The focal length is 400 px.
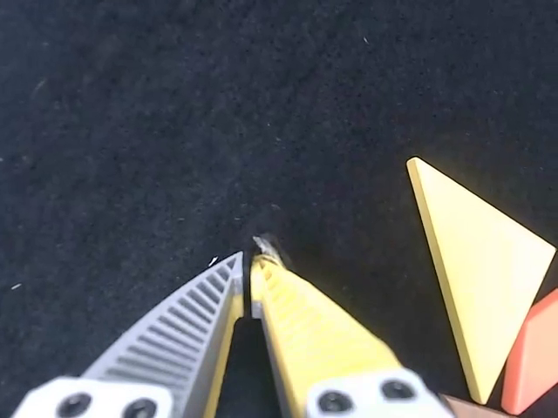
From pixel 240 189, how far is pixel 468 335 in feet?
0.331

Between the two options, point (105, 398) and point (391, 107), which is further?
point (391, 107)

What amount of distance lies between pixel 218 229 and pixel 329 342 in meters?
0.069

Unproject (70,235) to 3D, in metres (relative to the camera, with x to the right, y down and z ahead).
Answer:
(-0.070, 0.011, 0.140)

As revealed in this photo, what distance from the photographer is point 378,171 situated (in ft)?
0.521

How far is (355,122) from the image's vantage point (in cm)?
16.0

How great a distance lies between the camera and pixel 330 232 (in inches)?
6.01

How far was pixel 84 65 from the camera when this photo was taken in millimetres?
150

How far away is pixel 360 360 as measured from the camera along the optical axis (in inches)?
3.33

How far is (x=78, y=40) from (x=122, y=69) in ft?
0.064

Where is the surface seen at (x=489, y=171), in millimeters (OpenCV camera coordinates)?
(91, -13, 165)

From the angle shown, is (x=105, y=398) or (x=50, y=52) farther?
(x=50, y=52)

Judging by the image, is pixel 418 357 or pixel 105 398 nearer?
pixel 105 398

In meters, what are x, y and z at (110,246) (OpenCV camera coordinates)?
(-0.057, 0.015, 0.141)

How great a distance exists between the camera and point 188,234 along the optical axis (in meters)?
0.145

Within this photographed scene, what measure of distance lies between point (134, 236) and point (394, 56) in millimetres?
127

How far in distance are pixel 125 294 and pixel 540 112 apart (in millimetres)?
185

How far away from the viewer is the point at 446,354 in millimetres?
152

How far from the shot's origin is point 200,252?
0.475 feet

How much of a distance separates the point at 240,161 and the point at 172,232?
3.7 centimetres

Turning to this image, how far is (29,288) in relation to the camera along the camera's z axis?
0.137 metres
